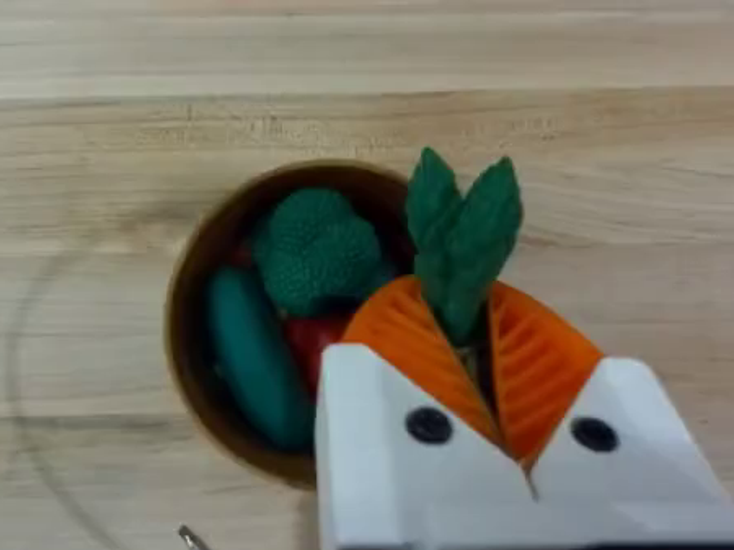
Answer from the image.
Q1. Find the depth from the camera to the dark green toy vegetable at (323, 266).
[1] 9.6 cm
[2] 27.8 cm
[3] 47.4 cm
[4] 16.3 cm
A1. [2]

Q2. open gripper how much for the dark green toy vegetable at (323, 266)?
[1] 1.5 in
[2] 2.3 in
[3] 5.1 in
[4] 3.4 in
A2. [2]

